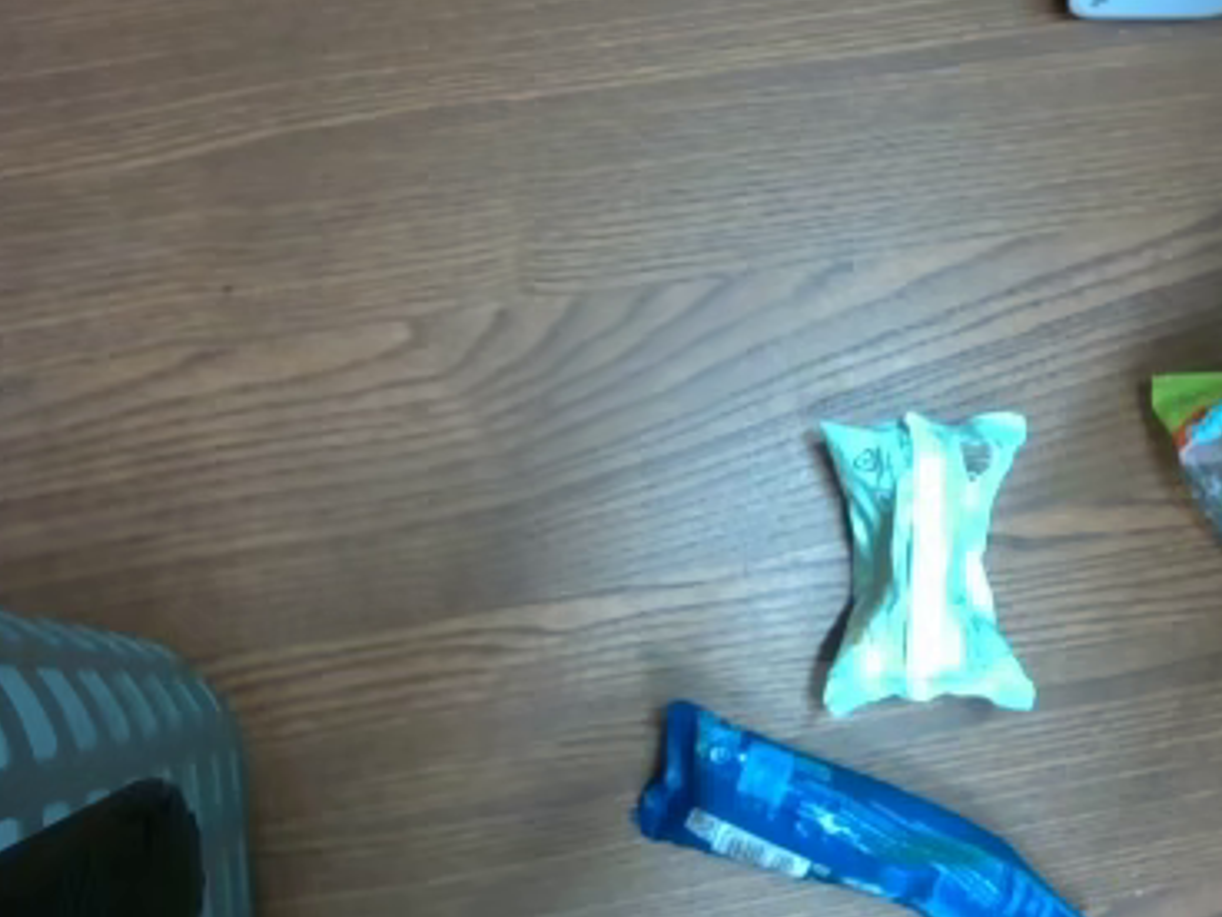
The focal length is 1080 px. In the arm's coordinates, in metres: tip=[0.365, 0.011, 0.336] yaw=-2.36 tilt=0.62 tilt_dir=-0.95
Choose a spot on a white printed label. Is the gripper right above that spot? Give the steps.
White printed label: at (735, 842)
Going straight down, the gripper lands at: (646, 672)
Gap right in the image ≈ 0.034 m
Gap up in the image ≈ -0.061 m
Image right, in the arm's axes = (cos(yaw), sin(yaw)) = (cos(-2.36), sin(-2.36)) = (-0.710, -0.704)
Image up, in the arm's axes = (-sin(yaw), cos(yaw)) = (0.704, -0.710)
Move = gap right × image right + gap up × image up = 0.034 × (-0.710, -0.704) + (-0.061) × (0.704, -0.710) = (-0.067, 0.019) m
Goal = tip + move = (0.365, 0.011) + (-0.067, 0.019) = (0.298, 0.030) m
Length of the move = √((-0.067)² + 0.019²) = 0.070 m
Lined up (within 0.02 m)? 0.070 ≥ 0.02, so no
